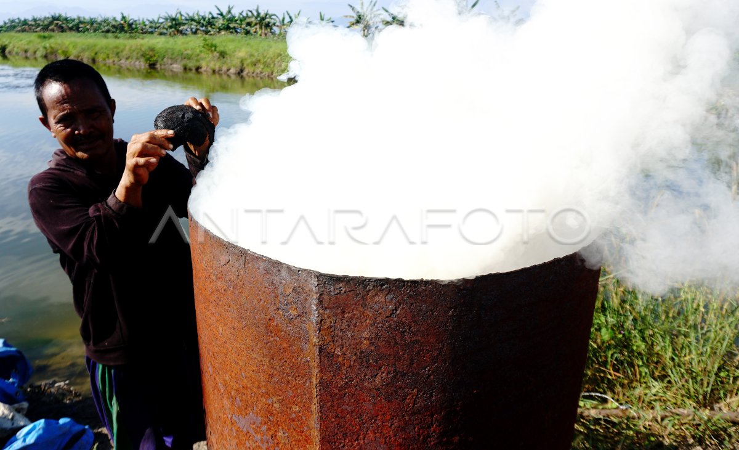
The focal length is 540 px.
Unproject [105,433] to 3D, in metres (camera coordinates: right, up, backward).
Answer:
(-1.51, -1.19, -3.06)

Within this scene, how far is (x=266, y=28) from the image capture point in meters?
33.9

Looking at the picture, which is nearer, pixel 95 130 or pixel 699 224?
pixel 95 130

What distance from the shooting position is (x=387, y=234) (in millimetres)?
1438

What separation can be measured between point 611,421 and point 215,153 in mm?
2377

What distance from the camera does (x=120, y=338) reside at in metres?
2.02

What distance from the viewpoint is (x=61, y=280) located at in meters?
5.71

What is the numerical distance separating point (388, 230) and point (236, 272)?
41 centimetres

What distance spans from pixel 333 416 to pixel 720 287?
271 cm

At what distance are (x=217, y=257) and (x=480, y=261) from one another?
0.69m

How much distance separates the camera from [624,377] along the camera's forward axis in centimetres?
300

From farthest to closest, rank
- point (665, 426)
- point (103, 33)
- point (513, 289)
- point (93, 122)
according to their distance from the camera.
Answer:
point (103, 33)
point (665, 426)
point (93, 122)
point (513, 289)

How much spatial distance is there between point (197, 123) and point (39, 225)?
621 mm

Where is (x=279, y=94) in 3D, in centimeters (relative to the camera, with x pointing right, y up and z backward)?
(-30, 43, -176)

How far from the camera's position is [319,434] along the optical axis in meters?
1.34

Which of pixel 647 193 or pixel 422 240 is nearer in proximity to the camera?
pixel 422 240

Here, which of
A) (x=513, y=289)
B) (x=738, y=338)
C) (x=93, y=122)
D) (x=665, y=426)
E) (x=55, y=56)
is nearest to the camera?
(x=513, y=289)

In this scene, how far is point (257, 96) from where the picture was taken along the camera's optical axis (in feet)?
5.81

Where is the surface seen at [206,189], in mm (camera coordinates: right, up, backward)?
(-549, 119, -1807)

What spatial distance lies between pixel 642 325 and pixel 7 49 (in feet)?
123

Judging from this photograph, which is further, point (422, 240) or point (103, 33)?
point (103, 33)

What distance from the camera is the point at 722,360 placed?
2.88 m

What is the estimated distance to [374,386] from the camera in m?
1.26
